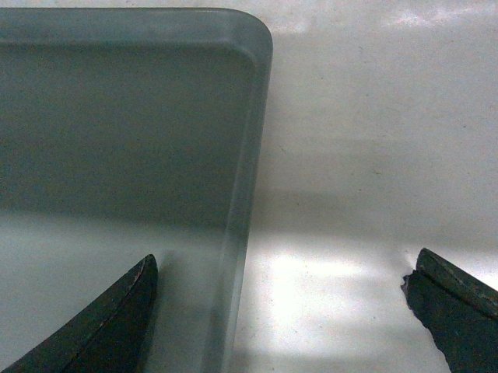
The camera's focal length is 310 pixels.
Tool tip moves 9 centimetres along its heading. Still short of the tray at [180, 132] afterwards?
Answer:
Nope.
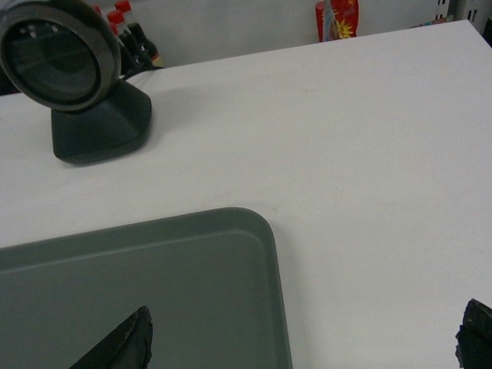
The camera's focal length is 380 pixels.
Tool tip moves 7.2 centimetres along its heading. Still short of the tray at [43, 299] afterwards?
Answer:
Yep.
